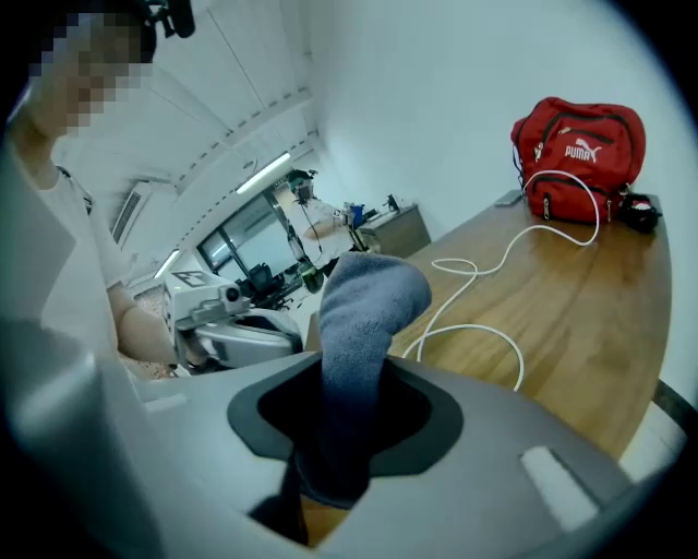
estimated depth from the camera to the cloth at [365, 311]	0.091 meters
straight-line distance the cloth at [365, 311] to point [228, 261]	4.949 meters
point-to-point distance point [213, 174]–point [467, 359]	3.866 meters
